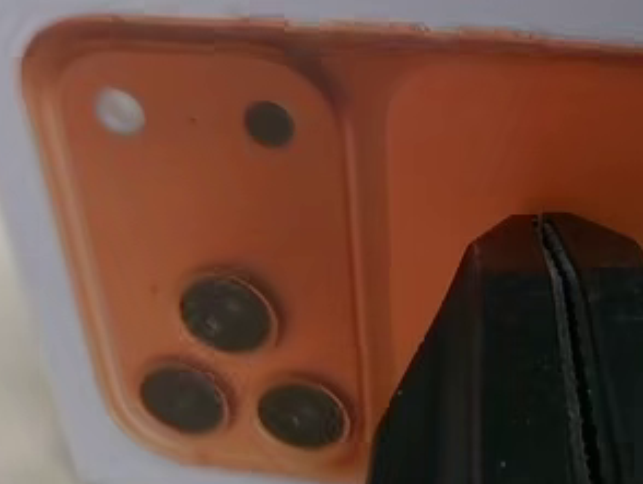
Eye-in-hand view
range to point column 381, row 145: 10 centimetres.
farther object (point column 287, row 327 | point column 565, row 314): Point column 287, row 327.
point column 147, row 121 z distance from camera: 11 centimetres.
